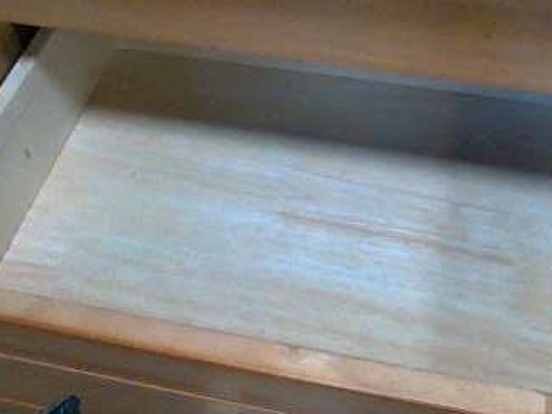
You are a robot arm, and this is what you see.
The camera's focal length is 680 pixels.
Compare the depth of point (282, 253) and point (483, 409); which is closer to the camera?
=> Point (483, 409)
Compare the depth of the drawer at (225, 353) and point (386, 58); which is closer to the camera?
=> The drawer at (225, 353)
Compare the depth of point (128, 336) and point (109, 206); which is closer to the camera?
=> Point (128, 336)
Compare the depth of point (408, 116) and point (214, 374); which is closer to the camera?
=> Point (214, 374)
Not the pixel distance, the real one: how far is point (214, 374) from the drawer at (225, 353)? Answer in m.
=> ~0.015 m
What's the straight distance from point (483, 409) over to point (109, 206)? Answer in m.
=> ~0.279 m
